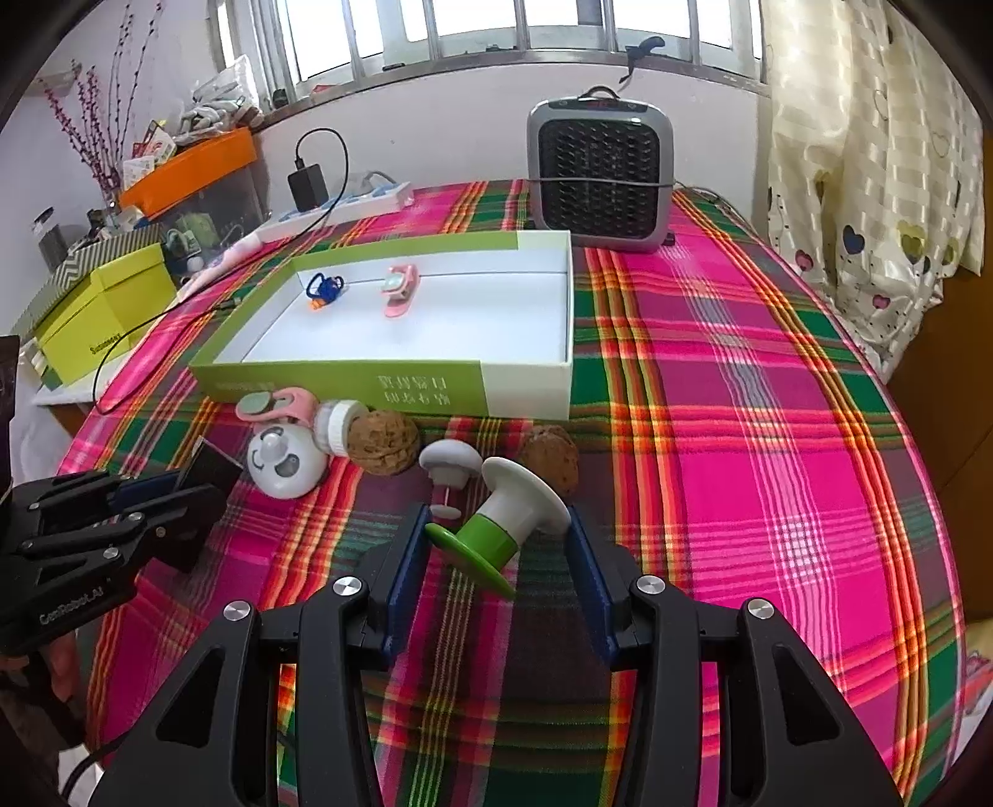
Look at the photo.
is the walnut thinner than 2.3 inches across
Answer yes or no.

Yes.

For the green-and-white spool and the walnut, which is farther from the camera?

The walnut.

